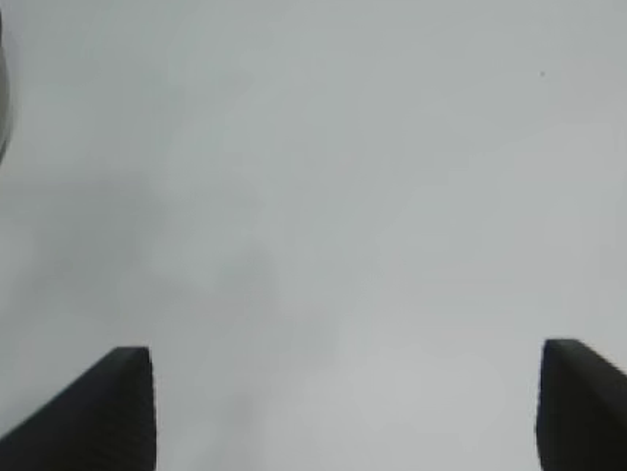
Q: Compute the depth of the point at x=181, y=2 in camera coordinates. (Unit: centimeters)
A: 54.0
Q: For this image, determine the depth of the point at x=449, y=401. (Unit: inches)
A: 13.2
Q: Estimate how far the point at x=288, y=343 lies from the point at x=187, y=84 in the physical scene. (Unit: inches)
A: 8.1
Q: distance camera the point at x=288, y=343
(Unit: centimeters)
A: 35.6
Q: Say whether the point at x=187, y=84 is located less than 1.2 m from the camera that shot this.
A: yes
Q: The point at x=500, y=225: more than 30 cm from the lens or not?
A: yes
